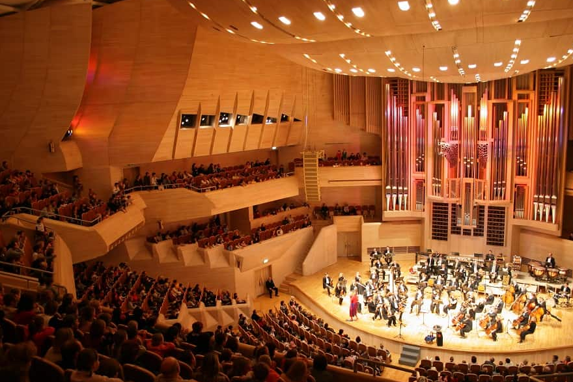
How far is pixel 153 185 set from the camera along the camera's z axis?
53.9 feet

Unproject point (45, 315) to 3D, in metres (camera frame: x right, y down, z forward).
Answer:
(-2.20, 1.14, 4.75)

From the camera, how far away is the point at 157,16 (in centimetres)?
1469

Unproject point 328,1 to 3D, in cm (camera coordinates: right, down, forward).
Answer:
(57, -256, 706)

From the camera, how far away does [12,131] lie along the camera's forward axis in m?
13.8

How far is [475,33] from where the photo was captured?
30.7ft

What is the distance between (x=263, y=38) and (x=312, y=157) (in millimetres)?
10101

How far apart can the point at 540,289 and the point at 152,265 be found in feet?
39.2

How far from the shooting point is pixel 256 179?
1939 centimetres

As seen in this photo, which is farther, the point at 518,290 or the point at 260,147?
the point at 260,147

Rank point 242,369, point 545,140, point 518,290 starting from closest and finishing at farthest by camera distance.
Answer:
point 242,369 → point 518,290 → point 545,140

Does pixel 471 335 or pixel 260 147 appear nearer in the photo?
pixel 471 335

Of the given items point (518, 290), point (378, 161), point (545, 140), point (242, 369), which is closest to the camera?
point (242, 369)

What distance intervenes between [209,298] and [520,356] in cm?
791

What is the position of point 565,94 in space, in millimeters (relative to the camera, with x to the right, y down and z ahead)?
(9069, -3134, 17090)

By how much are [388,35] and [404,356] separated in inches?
308

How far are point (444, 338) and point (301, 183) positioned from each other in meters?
9.32

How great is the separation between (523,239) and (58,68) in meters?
16.3

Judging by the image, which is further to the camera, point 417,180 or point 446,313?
point 417,180

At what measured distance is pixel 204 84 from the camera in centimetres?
1639

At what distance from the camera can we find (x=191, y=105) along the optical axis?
647 inches

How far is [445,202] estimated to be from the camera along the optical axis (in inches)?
772

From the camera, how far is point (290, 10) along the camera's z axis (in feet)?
25.3
